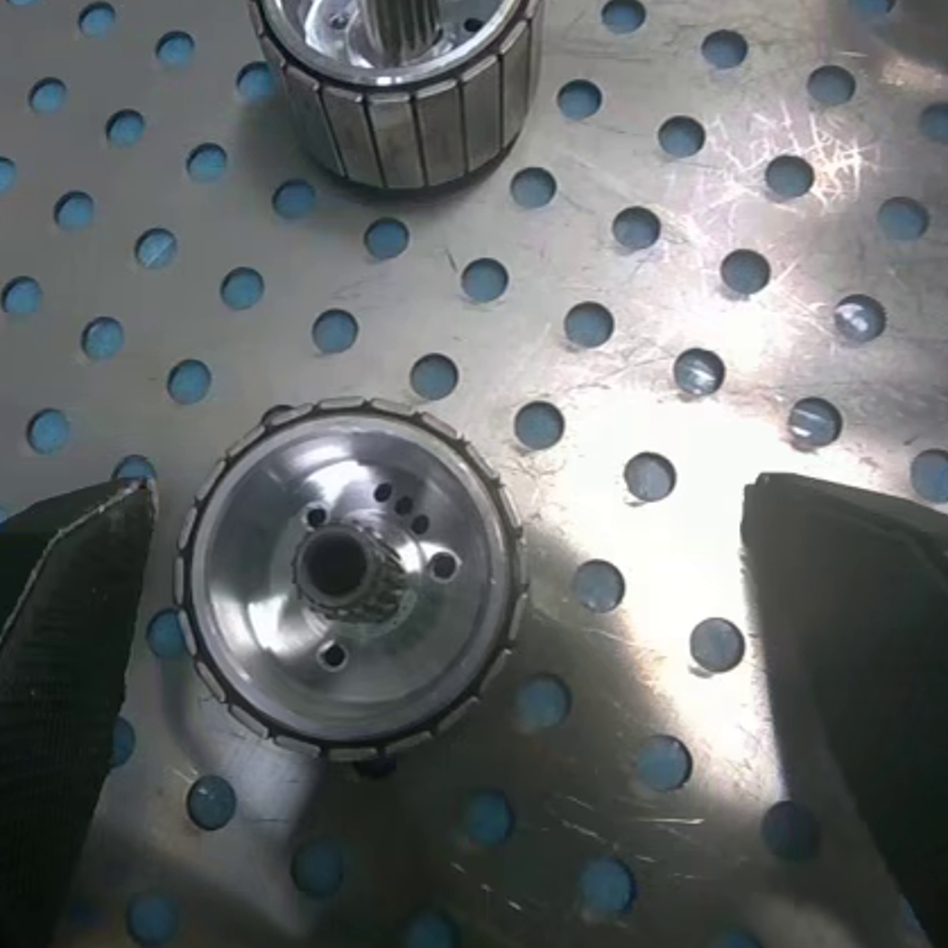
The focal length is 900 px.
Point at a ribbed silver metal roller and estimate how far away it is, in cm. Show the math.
Position in the image: (401, 39)
Endpoints: (259, 35), (539, 35)
Size in the image = 539 − 259 = 280 px
True size ≈ 3.4 cm
Depth = focal length × true size / size in the image = 900 × 3.4 / 280 = 10.9 cm
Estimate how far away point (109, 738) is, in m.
0.088
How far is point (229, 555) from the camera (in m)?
0.097
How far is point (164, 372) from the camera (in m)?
0.124
